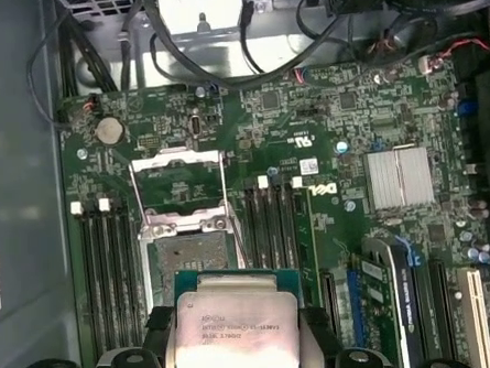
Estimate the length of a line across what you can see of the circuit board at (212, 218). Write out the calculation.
Actual size ≈ 30.4 cm
Endpoints: (68, 223), (480, 211)
Size in the image = √((480 - 68)² + (223 - 211)²) = 412 px
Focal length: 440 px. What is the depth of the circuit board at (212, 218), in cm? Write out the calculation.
Distance = focal length × actual size / size in the image = 440 × 30.4 / 412 = 32.5 cm
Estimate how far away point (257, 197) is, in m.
0.322
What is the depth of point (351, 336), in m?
0.316
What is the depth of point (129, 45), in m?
0.351
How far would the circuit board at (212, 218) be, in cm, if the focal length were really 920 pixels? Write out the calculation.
Distance = focal length × actual size / size in the image = 920 × 30.4 / 412 = 67.9 cm
